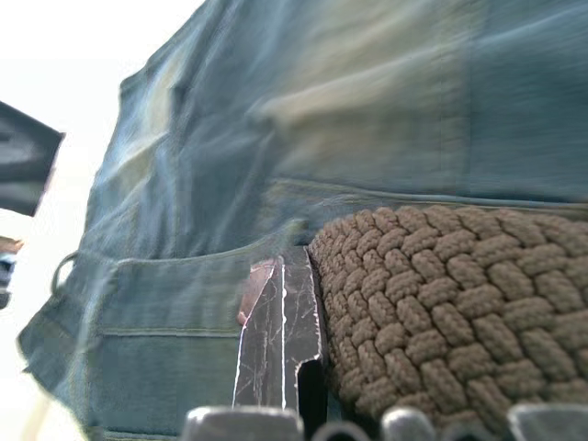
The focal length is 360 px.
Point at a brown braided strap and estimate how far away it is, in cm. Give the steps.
Position in the image: (456, 307)
Edge pixels: (448, 209), (448, 424)
Size in the image = 424 − 209 = 215 px
True size ≈ 4.0 cm
Distance from the camera = focal length × true size ÷ size in the image = 360 × 4.0 ÷ 215 = 6.7 cm
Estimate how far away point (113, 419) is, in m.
0.185
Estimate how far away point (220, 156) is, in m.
0.218
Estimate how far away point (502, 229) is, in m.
0.066
